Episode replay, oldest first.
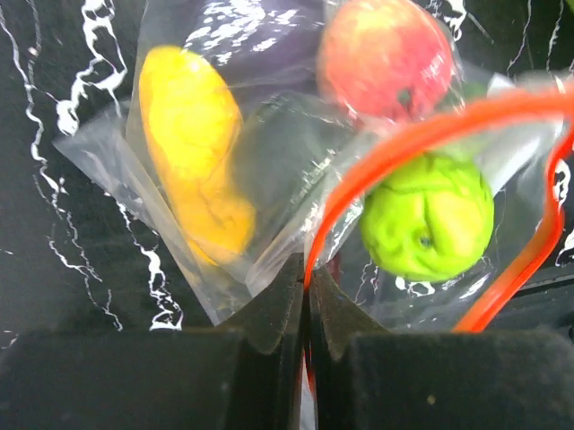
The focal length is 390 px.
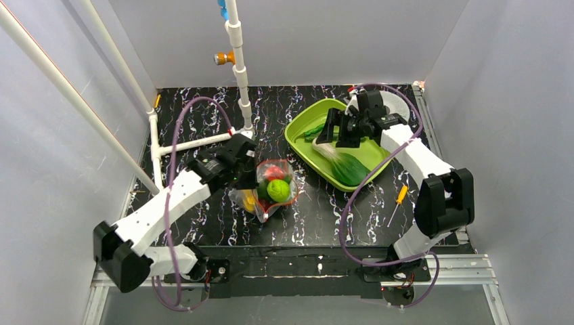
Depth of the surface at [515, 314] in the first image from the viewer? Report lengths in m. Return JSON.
{"estimate_m": 0.378}
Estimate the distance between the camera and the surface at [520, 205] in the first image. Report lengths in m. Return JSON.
{"estimate_m": 0.324}
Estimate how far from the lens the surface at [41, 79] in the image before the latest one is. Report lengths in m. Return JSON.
{"estimate_m": 0.230}
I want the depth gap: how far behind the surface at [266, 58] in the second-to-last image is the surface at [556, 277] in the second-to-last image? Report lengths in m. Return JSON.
{"estimate_m": 0.158}
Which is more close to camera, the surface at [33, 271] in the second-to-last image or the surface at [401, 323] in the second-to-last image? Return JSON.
{"estimate": "surface at [33, 271] in the second-to-last image"}
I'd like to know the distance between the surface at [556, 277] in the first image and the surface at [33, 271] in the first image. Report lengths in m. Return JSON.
{"estimate_m": 0.452}
